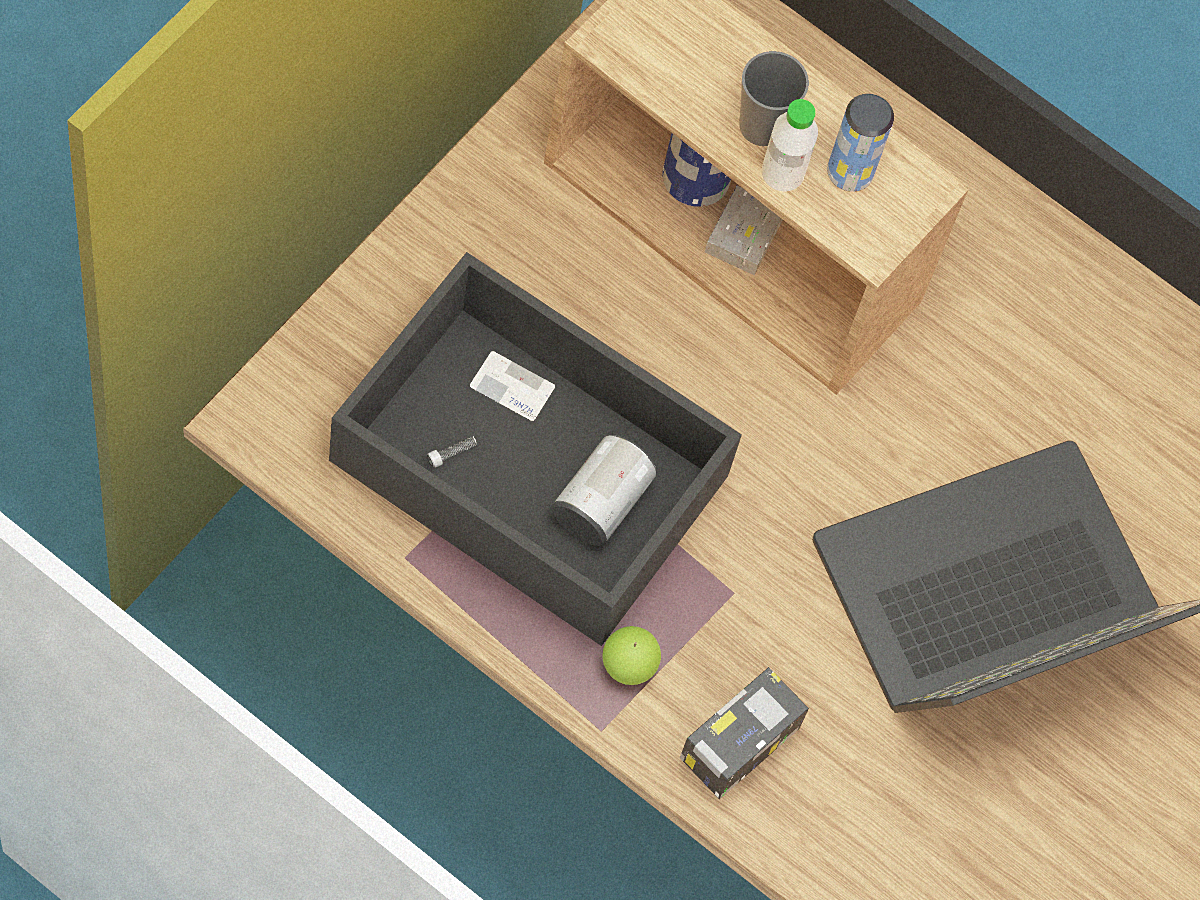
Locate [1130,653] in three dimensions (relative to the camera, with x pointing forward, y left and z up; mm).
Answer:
(3889, -607, -233)

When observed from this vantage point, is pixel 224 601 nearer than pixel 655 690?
No

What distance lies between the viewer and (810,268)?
4.034 metres

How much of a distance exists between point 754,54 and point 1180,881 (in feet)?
3.417

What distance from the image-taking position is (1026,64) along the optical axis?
5.097m

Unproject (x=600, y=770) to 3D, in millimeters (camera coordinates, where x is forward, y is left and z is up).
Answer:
(4583, -1, -432)

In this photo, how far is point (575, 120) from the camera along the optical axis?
4011mm

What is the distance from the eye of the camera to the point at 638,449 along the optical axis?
12.621 ft

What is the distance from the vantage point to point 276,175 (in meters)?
3.968

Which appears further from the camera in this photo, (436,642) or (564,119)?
(436,642)

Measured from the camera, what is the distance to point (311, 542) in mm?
4674

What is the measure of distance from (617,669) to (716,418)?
1.002 ft

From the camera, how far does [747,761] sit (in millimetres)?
3717

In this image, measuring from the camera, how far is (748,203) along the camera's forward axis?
4027 millimetres

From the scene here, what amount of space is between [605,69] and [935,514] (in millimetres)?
640

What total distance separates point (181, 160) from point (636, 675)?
755 mm

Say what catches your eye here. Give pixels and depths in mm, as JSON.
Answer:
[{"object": "can", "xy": [604, 490], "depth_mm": 3822}, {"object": "laptop", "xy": [989, 580], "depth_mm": 3894}]

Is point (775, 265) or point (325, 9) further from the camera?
point (775, 265)
